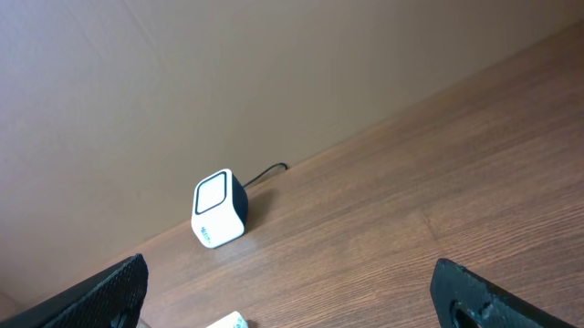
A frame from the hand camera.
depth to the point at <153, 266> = 24 inches
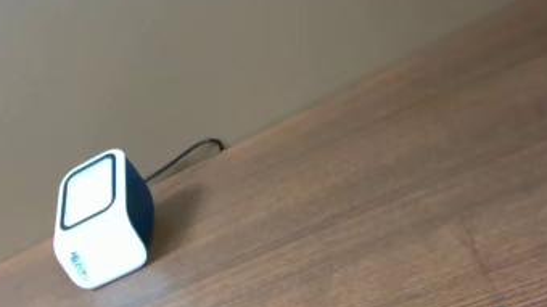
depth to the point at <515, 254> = 12 inches
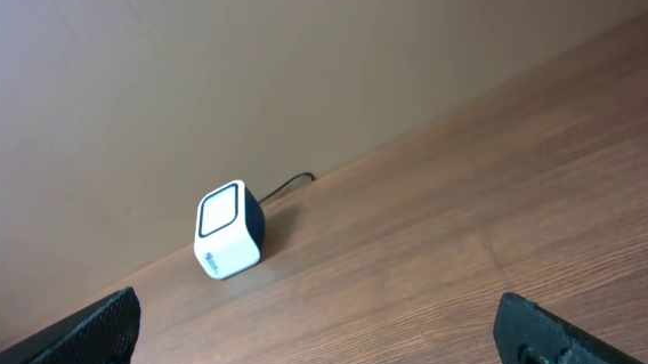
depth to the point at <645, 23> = 20 inches
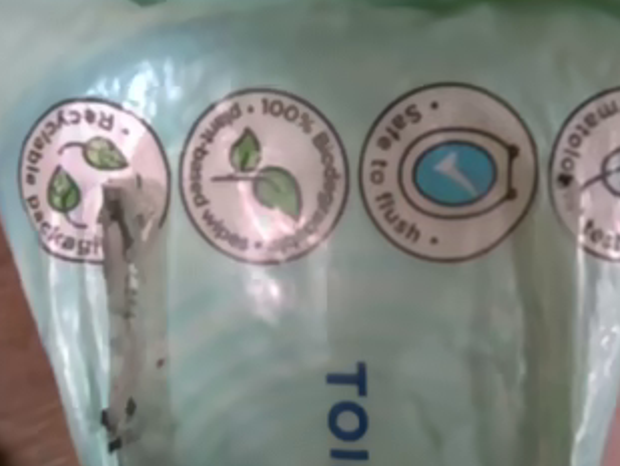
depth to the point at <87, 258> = 3 inches
